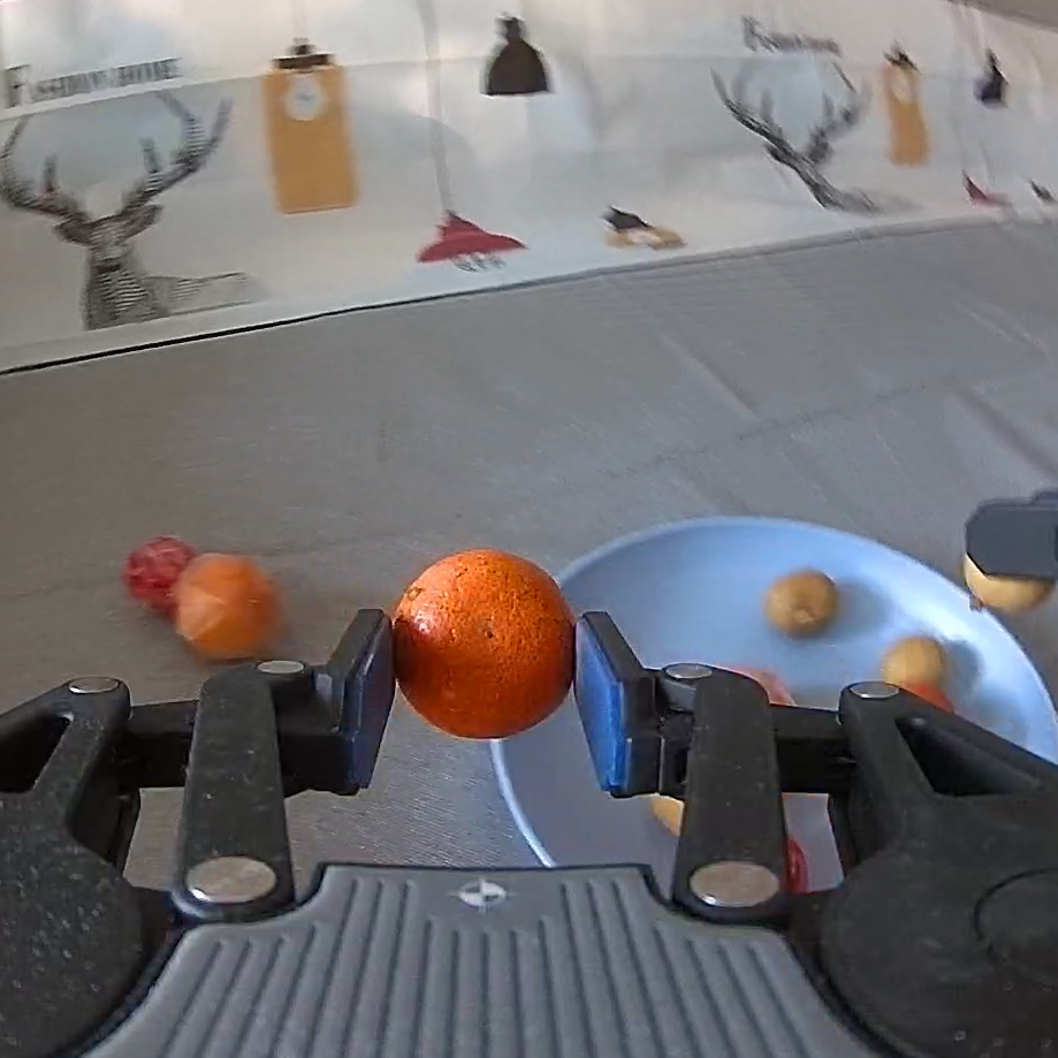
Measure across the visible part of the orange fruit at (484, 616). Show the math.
Actual size: about 3.3 cm
Endpoints: (484, 549), (484, 737)
Apparent size = 737 - 549 = 188 px
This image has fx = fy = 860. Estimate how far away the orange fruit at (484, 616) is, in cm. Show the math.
Distance from the camera = focal length * actual size / apparent size = 860 * 3.3 / 188 = 15.1 cm
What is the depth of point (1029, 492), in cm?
39.0
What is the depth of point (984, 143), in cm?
83.2
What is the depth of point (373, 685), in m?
0.120
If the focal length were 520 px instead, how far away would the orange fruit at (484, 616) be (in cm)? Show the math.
Distance from the camera = focal length * actual size / apparent size = 520 * 3.3 / 188 = 9.1 cm
